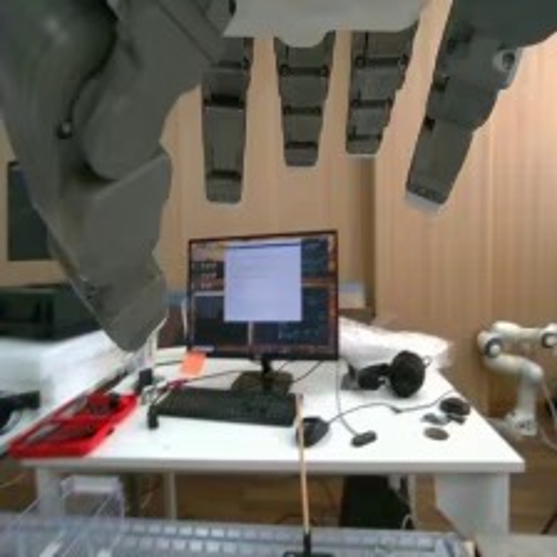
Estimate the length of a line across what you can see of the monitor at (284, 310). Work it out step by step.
Real size ≈ 51.9 cm
Edge pixels: (190, 310), (336, 310)
Apparent size = 336 - 190 = 146 px
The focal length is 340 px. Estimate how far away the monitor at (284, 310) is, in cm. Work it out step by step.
Depth = focal length × real size / apparent size = 340 × 51.9 / 146 = 120.9 cm
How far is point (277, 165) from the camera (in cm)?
281.1
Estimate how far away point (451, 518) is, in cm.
78.8
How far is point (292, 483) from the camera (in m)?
2.012
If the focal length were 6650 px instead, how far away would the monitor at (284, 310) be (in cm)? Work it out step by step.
Depth = focal length × real size / apparent size = 6650 × 51.9 / 146 = 2363.9 cm
